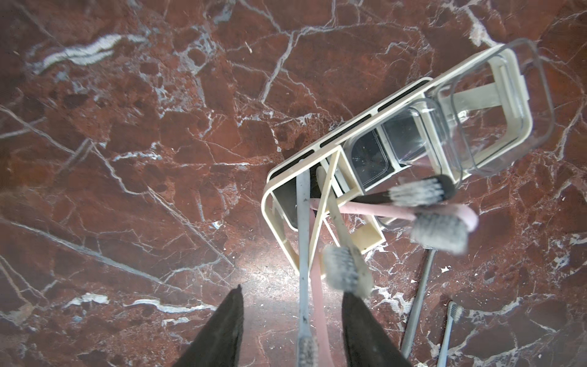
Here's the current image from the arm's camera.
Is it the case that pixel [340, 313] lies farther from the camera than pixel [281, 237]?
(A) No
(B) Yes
B
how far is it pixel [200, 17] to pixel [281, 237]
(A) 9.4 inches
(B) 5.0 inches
A
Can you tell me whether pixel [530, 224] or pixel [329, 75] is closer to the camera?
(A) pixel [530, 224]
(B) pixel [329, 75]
B
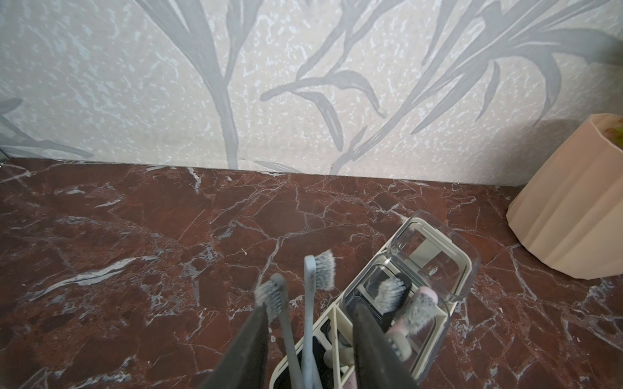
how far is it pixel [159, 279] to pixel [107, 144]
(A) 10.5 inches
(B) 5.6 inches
A
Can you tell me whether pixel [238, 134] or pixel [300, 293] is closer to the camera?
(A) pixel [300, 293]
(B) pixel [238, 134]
A
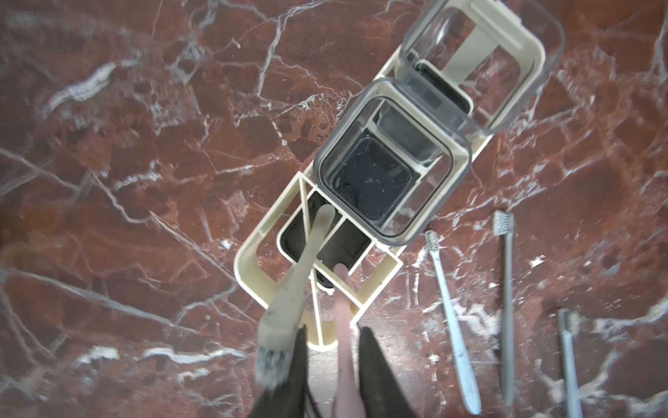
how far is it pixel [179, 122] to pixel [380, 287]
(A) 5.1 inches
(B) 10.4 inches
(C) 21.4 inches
B
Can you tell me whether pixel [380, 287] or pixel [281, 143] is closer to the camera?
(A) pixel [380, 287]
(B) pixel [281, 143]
A
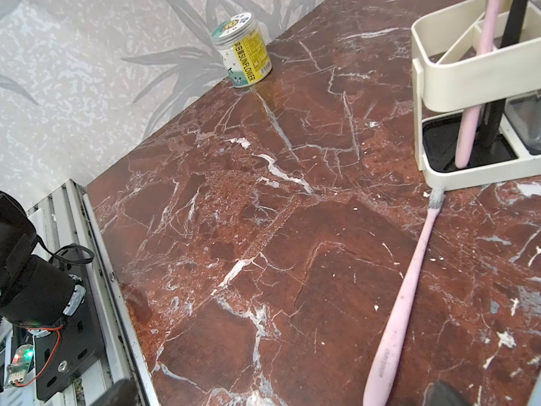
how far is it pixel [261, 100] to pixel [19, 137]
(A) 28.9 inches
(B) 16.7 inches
B
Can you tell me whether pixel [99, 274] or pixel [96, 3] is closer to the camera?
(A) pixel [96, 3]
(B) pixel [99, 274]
B
